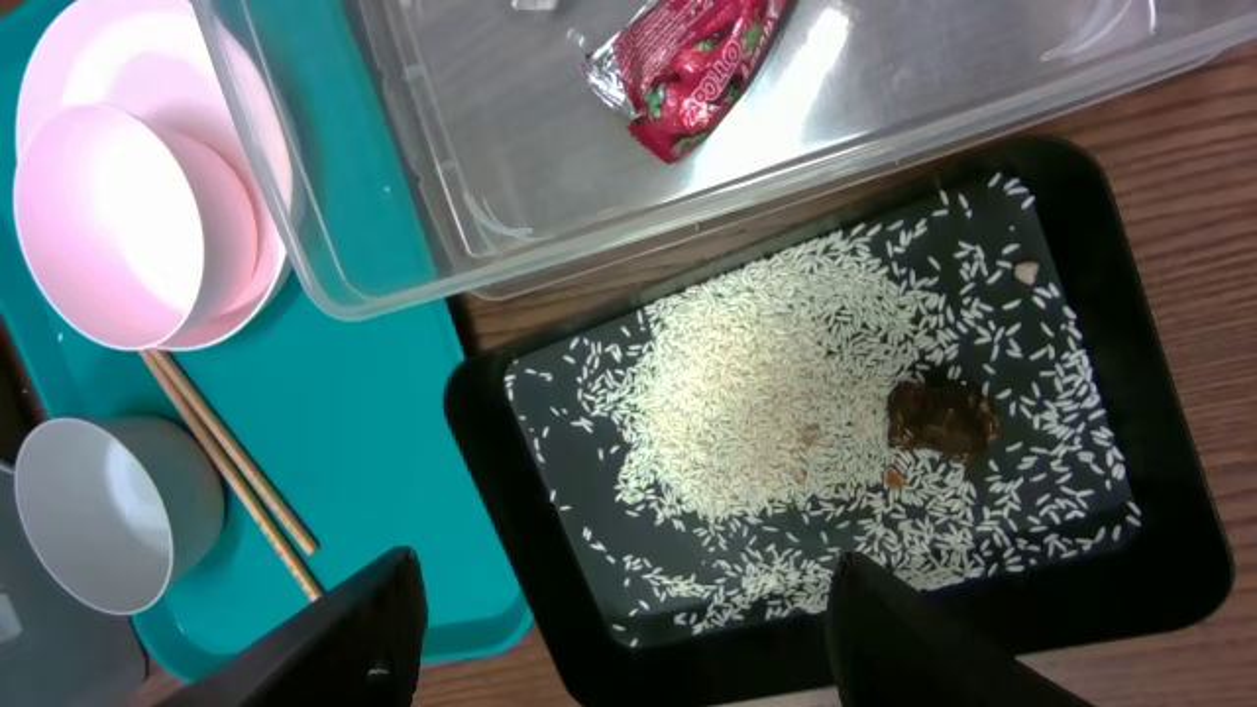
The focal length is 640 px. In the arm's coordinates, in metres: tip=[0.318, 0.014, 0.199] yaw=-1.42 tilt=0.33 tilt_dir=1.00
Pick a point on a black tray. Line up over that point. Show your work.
Black tray: at (1146, 588)
Where the gripper would land: (738, 338)
Gap right in the image ≈ 0.165 m
Gap up in the image ≈ -0.088 m
Image right, in the arm's axes = (cos(yaw), sin(yaw)) = (cos(-1.42), sin(-1.42)) = (0.150, -0.989)
Image up, in the arm's axes = (-sin(yaw), cos(yaw)) = (0.989, 0.150)
Move = gap right · image right + gap up · image up = 0.165 · (0.150, -0.989) + (-0.088) · (0.989, 0.150) = (-0.062, -0.176) m
Target = tip + move = (0.318, 0.014) + (-0.062, -0.176) = (0.256, -0.162) m
Distance to move = √((-0.062)² + (-0.176)²) = 0.187 m
Lined up to begin with (within 0.02 m)? 0.187 ≥ 0.02, so no
